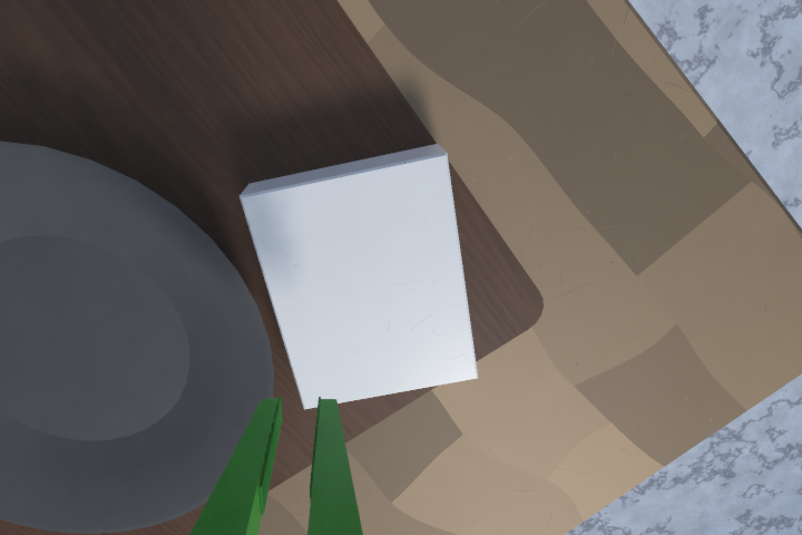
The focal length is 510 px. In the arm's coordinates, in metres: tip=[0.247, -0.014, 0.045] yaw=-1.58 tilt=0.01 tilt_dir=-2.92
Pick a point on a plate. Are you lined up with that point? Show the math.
Plate: pixel (60, 340)
Where the gripper would land: (308, 352)
Error right in the picture ≈ -0.105 m
Error up in the picture ≈ -0.005 m, after correcting for the viewing angle (in raw pixels, the point is above the landing spot)
Picture right, in the arm's axes = (cos(yaw), sin(yaw)) = (cos(-1.58), sin(-1.58)) = (-0.009, -1.000)
Picture up, in the arm's axes = (-sin(yaw), cos(yaw)) = (1.000, -0.009)
Move = error right × picture right + error up × picture up = -0.105 × (-0.009, -1.000) + (-0.005) × (1.000, -0.009) = (-0.004, 0.105) m
Goal = tip + move = (0.247, -0.014) + (-0.004, 0.105) = (0.243, 0.091) m
Length of the move = √((-0.004)² + 0.105²) = 0.105 m
Lined up (within 0.02 m)? 0.105 ≥ 0.02, so no
